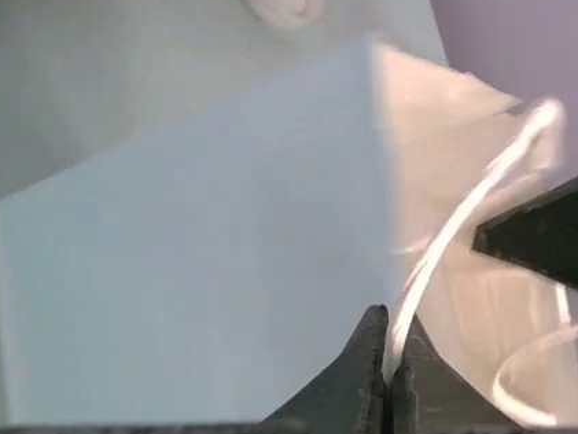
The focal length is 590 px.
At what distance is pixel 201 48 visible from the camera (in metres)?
0.548

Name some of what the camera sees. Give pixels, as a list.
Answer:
- bag (197, 273)

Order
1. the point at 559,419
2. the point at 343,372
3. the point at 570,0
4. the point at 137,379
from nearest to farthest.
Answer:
the point at 343,372 < the point at 559,419 < the point at 137,379 < the point at 570,0

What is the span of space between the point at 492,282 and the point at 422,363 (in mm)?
157

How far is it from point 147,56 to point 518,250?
368 millimetres

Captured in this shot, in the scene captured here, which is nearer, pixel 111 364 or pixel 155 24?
pixel 111 364

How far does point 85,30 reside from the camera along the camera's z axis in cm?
48.1

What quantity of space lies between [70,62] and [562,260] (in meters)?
0.379

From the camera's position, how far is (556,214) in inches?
9.12

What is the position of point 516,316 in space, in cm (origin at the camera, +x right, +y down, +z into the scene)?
(9.6, 4.2, 23.4)

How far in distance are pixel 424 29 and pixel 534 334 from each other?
2.172ft

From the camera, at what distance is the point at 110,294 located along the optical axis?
0.842ft

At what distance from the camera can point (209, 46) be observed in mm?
555

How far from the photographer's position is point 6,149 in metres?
0.424

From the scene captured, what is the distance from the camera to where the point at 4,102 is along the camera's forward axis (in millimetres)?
431

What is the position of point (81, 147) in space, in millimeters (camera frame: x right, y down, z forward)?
(-144, -49, 457)

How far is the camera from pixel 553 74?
0.791 meters

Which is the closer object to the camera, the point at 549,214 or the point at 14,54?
the point at 549,214
